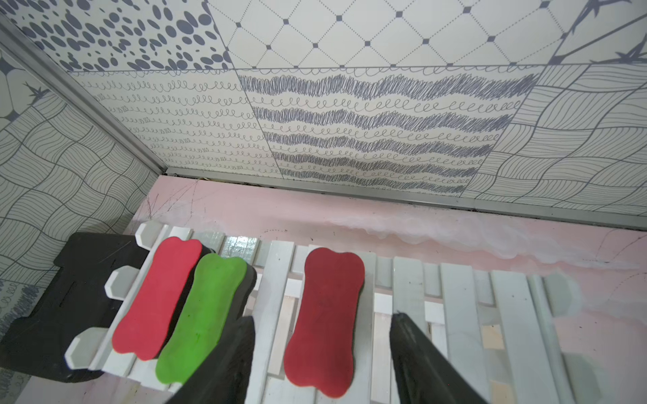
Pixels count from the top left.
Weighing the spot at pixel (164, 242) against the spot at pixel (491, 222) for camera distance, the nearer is the spot at pixel (164, 242).
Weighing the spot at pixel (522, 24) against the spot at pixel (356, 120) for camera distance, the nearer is the spot at pixel (522, 24).
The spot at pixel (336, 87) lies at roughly 13 in from the camera.
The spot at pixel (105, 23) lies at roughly 13 in from the camera.
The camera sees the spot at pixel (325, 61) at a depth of 12 in.
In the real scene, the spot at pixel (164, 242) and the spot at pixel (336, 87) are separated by 11 in, point to point.
